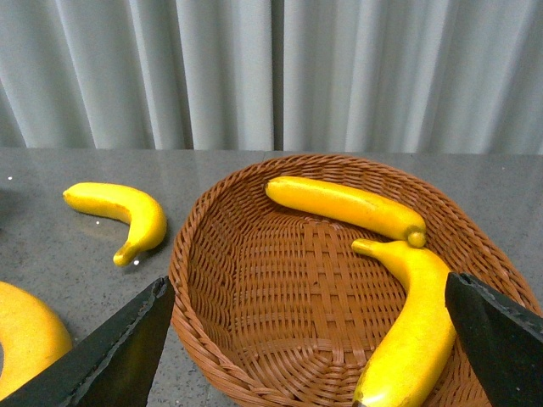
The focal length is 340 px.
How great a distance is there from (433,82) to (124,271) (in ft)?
1.804

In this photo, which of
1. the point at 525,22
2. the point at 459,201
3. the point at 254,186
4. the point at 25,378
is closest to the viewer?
the point at 25,378

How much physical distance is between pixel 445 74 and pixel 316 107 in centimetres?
22.7

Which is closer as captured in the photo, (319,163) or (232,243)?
(232,243)

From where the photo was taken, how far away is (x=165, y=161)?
603 millimetres

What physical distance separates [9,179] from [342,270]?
553mm

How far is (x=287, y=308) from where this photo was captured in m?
0.283

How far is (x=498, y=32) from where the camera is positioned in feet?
1.769

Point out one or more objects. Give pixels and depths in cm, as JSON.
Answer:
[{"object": "basket", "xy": [221, 279], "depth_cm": 30.0}]

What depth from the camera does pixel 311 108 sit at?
0.620 metres

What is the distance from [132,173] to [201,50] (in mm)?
235

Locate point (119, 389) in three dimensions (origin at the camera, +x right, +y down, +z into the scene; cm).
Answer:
(-3.5, 4.2, 7.6)

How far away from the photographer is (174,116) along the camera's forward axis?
0.635 meters

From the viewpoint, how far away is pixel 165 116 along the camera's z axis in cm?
62.1

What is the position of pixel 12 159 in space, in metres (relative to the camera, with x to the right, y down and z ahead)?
(-0.485, -0.089, 0.625)

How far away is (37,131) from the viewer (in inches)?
25.40

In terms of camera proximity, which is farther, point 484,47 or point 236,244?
point 484,47

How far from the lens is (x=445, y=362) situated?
0.209 m
